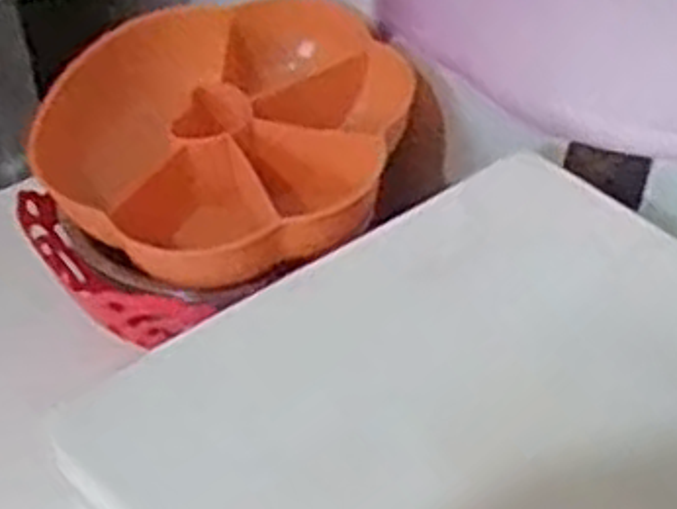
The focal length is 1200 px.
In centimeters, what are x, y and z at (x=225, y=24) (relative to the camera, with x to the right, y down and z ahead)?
(-7.3, -15.2, 83.8)

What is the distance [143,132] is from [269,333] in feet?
0.73

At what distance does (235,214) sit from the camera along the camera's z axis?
79.9 centimetres

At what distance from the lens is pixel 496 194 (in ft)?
2.08

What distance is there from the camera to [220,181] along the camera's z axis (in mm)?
776

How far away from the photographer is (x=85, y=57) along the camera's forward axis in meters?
0.78

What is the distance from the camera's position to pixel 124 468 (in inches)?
25.17

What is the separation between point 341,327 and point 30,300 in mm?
381

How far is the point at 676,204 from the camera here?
680mm

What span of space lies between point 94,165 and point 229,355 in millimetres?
212

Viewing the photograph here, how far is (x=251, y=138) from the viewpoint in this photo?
756 millimetres

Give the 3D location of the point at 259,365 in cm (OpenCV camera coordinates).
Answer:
(-4.0, 5.7, 61.6)

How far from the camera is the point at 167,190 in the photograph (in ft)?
2.51

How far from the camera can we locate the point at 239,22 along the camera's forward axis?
2.756 ft

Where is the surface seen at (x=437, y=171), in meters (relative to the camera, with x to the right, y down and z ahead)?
(0.063, -0.052, 0.769)

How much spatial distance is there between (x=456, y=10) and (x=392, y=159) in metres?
0.10
